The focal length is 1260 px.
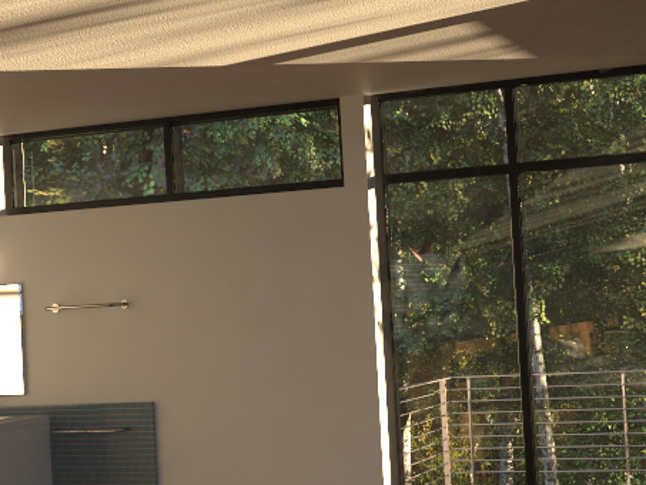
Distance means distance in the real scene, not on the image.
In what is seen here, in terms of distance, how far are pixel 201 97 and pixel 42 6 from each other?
2515mm

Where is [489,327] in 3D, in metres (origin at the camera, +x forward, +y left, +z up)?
(6.74, -0.89, -0.46)

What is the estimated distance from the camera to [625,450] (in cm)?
639

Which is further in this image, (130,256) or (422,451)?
(130,256)

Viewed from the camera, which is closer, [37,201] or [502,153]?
[502,153]

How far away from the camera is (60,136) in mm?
7996

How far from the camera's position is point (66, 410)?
7812 millimetres

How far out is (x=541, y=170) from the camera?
6612 mm

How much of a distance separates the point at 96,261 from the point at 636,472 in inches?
135

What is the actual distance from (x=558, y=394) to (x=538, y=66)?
177 cm

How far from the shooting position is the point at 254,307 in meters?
7.27

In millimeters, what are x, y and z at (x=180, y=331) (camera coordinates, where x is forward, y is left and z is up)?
(7490, 805, -514)

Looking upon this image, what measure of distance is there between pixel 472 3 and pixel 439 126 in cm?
246

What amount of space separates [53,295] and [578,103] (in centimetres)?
339

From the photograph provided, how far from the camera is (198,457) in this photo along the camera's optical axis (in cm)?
742

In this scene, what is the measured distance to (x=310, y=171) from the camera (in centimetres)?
722

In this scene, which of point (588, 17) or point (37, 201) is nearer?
point (588, 17)

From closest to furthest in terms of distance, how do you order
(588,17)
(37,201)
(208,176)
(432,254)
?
1. (588,17)
2. (432,254)
3. (208,176)
4. (37,201)

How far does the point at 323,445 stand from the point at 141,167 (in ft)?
6.57

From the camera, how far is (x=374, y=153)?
7059 mm

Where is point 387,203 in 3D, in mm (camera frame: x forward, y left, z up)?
(7027, -357, 218)

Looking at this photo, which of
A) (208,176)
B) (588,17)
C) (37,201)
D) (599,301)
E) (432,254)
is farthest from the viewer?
(37,201)

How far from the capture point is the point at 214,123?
751 centimetres
